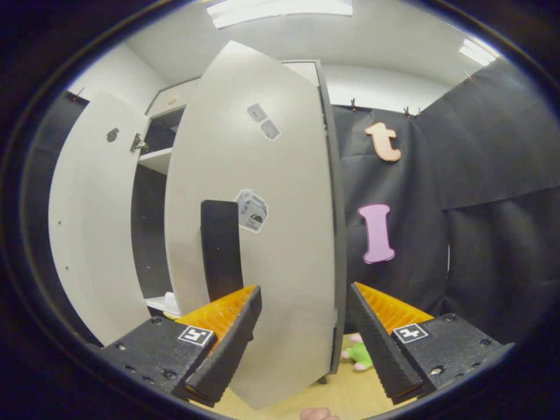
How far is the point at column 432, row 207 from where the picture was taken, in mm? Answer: I'd say 732 millimeters.
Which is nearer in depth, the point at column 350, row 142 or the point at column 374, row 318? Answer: The point at column 374, row 318 is closer.
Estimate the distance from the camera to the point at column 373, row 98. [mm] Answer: 894 millimeters or so.
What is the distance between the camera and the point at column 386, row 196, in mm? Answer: 782 millimeters.
